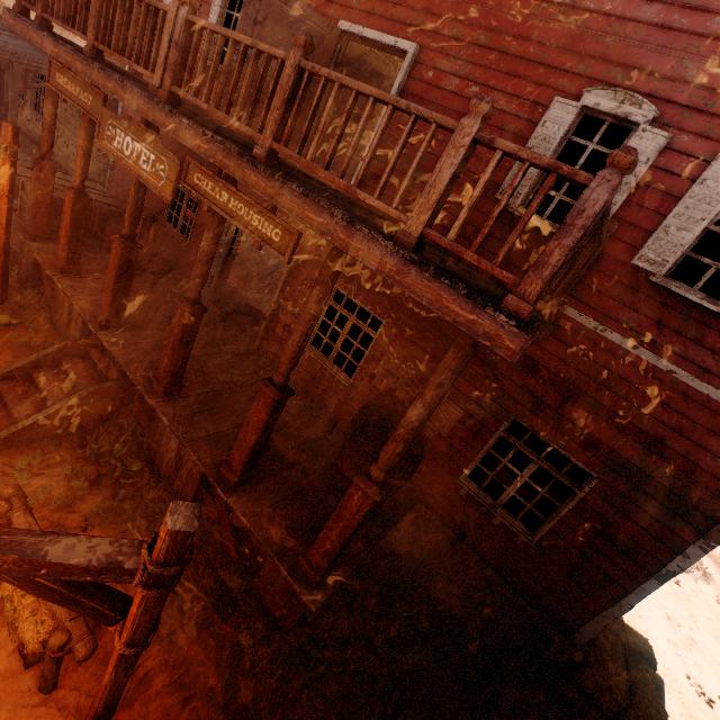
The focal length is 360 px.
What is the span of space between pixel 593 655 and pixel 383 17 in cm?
1073

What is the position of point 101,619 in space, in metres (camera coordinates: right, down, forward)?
(-1.58, 1.59, 2.21)

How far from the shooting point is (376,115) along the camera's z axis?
965cm

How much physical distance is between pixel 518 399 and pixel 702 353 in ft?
7.13

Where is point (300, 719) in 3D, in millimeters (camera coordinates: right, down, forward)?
(-661, 4021, 4027)

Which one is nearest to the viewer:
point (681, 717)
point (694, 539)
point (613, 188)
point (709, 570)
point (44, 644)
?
point (613, 188)

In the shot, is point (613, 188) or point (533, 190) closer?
point (613, 188)

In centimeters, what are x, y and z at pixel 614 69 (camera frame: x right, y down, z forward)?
(317, -362, 448)

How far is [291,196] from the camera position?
10.7 feet

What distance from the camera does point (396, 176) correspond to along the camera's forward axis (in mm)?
6160

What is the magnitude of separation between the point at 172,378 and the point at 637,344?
6630 millimetres

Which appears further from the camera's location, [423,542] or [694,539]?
[423,542]

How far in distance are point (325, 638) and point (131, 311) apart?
678 cm

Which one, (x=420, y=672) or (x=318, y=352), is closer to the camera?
(x=420, y=672)

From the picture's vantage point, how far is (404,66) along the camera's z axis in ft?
18.9

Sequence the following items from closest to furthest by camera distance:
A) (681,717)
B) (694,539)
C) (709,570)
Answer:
(694,539)
(681,717)
(709,570)

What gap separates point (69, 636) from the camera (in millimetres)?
3072

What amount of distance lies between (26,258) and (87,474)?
5.93 metres

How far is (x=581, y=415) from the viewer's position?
5059 millimetres

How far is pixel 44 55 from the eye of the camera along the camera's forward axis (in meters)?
10.5

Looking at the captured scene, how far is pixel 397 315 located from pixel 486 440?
2570 mm

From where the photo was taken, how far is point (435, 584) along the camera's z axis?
644 centimetres

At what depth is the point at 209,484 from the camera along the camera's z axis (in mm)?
5426
